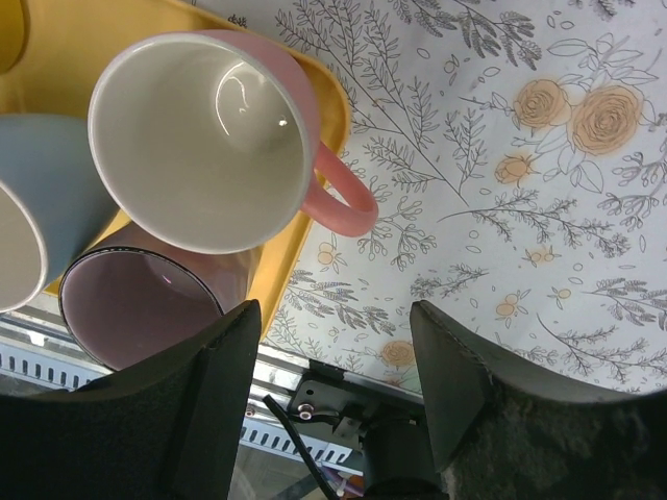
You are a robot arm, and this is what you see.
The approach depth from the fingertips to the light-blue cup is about 5 cm.
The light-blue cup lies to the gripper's left.
